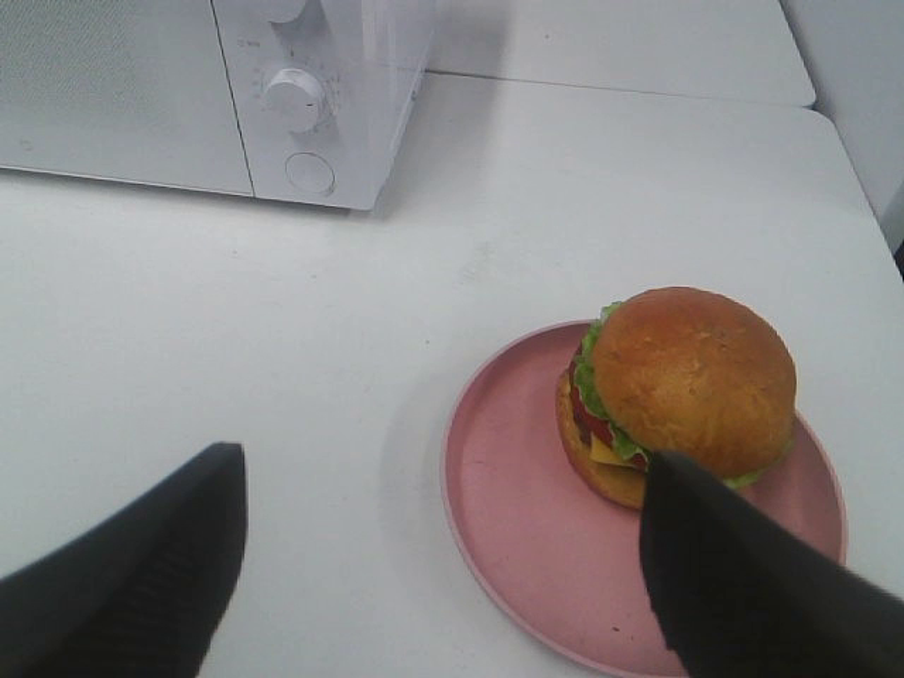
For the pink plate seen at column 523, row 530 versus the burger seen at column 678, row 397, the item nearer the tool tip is the burger.
